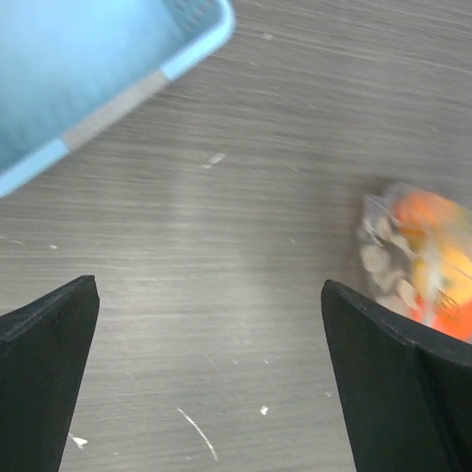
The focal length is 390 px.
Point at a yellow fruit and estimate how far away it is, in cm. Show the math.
Position in the image: (465, 264)
Opposite edges: (451, 240), (451, 307)
Size in pixels = 307 - 240 = 67 px
True size ≈ 5.7 cm
Depth = focal length * true size / size in pixels = 390 * 5.7 / 67 = 33.2 cm
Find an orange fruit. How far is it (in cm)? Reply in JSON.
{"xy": [458, 322], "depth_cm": 33.1}
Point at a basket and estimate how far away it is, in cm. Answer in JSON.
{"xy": [1, 94], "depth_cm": 30.3}
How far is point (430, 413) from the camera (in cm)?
7.5
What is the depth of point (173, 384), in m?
0.389
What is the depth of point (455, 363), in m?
0.070
